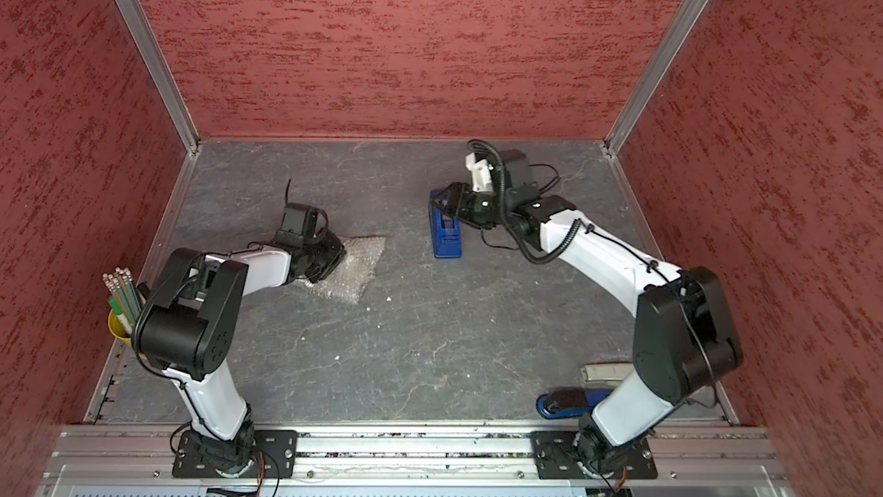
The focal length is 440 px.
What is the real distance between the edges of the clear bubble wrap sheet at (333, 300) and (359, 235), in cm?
15.4
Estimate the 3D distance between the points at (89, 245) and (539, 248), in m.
0.82
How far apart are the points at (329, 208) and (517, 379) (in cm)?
55.8
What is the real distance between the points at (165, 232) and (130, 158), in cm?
20.7
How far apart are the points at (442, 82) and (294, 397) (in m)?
0.78
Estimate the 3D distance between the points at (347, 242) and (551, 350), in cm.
47.6
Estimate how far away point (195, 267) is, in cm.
54.9
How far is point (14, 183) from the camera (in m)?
0.67
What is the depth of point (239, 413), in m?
0.65
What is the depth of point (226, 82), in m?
1.12
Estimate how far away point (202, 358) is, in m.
0.47
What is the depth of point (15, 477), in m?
0.68
